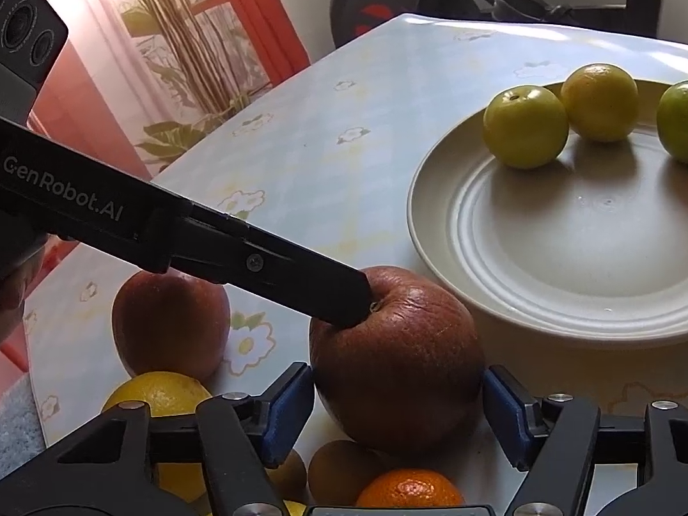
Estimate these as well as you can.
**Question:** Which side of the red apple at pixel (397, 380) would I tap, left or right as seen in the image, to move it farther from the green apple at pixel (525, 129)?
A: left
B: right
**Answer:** B

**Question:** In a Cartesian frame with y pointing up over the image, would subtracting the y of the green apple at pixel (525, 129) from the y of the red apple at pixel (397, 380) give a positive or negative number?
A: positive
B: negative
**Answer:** B

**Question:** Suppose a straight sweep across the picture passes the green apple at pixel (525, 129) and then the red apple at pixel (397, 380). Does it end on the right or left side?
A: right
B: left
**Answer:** B

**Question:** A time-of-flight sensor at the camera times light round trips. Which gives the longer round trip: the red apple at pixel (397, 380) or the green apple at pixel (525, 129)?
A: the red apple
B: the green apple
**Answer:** B

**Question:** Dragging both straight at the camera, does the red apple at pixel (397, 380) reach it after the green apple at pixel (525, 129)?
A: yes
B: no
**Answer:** B

